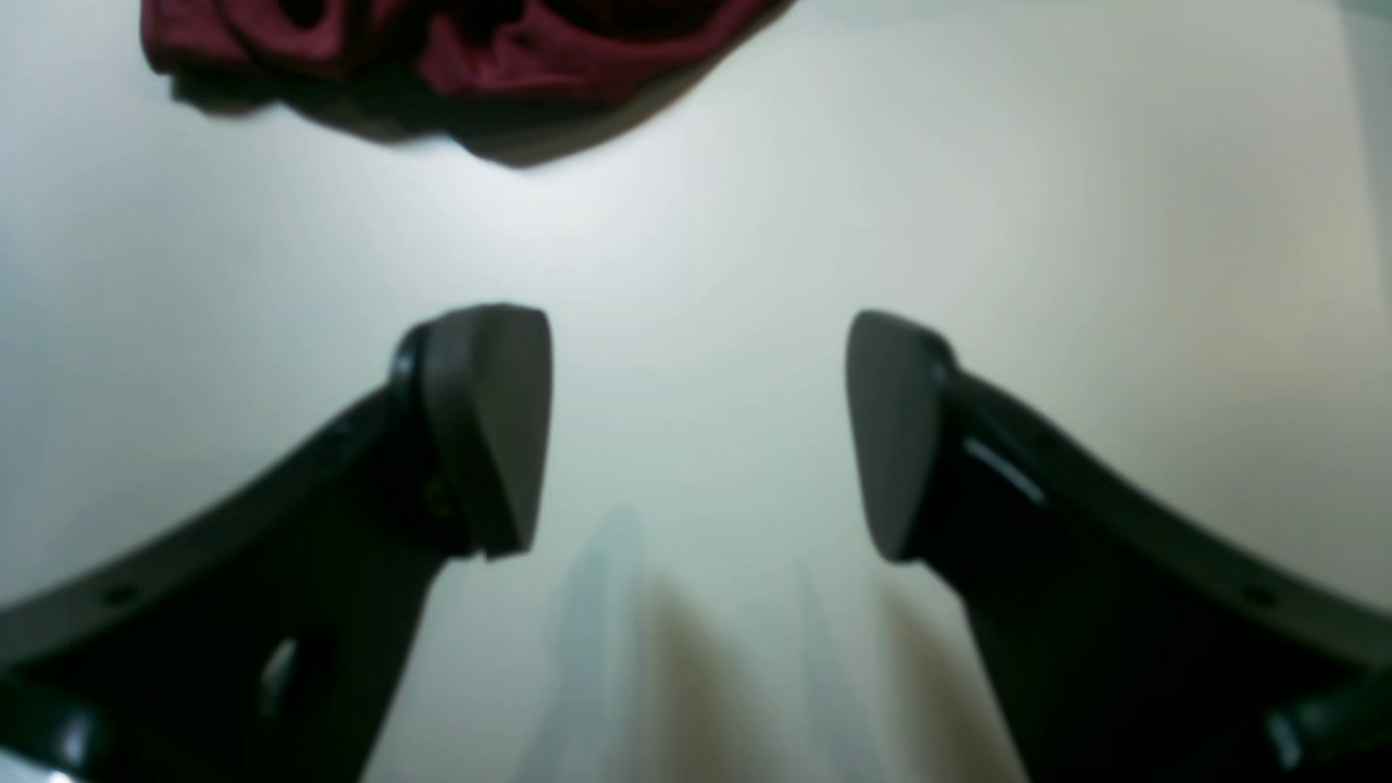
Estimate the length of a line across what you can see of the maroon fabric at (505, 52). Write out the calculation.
Actual size ≈ 18.1 cm
Edges: (146, 52), (712, 52)
Apparent size = 712 - 146 = 566 px
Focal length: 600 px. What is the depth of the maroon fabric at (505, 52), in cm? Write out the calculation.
Depth = focal length · actual size / apparent size = 600 · 18.1 / 566 = 19.2 cm
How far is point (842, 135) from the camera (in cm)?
20.2
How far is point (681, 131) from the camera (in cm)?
20.0
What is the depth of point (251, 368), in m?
0.183
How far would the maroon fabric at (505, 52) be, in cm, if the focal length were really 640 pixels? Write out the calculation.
Depth = focal length · actual size / apparent size = 640 · 18.1 / 566 = 20.5 cm
